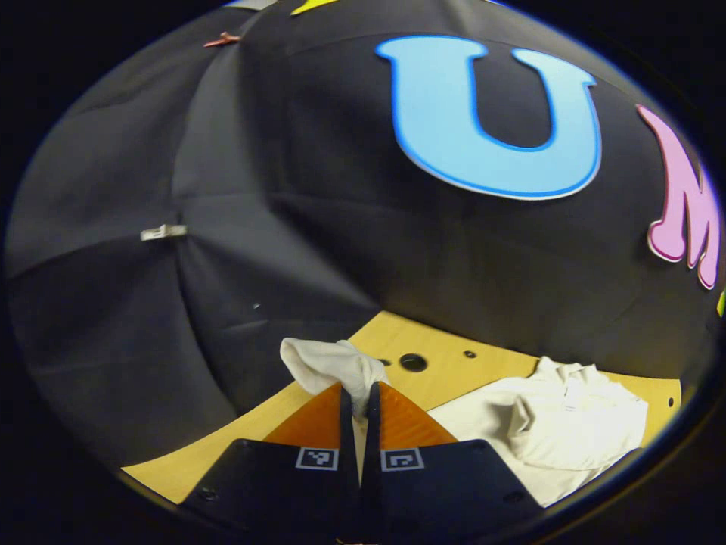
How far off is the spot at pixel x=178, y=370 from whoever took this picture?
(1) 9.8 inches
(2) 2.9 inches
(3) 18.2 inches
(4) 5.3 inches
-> 3
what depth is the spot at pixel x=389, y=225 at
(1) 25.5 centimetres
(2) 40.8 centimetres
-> 2
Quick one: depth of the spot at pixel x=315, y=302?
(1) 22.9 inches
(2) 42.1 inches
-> 1
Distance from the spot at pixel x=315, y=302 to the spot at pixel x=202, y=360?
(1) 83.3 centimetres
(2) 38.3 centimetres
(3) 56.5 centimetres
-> 2
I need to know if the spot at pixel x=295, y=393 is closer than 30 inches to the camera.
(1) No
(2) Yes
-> 2
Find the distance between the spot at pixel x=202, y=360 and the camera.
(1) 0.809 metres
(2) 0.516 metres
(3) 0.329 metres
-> 2
